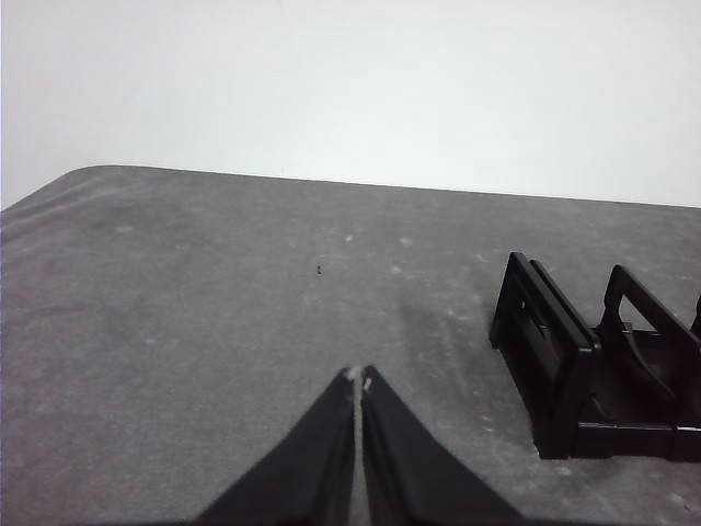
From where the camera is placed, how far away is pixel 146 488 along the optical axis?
0.832 ft

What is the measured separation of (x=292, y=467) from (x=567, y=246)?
0.568 m

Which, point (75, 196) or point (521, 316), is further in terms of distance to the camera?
point (75, 196)

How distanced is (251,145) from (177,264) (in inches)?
11.43

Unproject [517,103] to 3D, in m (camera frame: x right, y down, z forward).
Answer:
(0.217, -0.219, 0.682)

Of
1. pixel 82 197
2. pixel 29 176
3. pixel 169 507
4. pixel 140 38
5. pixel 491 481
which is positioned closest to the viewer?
pixel 169 507

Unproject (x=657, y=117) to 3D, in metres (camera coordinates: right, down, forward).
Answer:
(0.415, -0.203, 0.694)

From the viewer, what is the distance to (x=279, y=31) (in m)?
0.637

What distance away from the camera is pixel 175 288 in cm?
42.9

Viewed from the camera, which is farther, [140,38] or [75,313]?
[140,38]

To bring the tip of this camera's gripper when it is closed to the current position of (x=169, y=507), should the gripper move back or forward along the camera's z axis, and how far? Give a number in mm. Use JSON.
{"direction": "forward", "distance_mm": 122}

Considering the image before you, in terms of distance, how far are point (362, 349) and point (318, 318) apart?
0.052 meters

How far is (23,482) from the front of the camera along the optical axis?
0.820 ft

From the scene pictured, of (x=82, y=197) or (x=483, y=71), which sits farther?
(x=483, y=71)

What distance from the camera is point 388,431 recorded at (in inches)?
3.51

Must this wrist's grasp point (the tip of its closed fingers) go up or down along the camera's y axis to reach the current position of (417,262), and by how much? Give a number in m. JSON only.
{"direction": "up", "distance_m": 0.031}

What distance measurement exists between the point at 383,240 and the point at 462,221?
0.127 m

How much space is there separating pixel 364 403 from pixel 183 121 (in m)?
0.671

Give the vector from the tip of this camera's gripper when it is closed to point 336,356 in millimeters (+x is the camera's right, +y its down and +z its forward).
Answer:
(-17, 38, 238)

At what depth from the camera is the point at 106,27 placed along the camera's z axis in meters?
0.633

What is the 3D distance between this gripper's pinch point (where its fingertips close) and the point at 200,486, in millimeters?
179

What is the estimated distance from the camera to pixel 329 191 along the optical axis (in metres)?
0.690

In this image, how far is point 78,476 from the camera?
0.841ft

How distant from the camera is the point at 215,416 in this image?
300 millimetres

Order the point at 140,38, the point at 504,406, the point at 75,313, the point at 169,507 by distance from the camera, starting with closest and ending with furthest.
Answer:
the point at 169,507 < the point at 504,406 < the point at 75,313 < the point at 140,38

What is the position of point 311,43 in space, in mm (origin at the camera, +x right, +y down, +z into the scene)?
(-61, -284, 644)
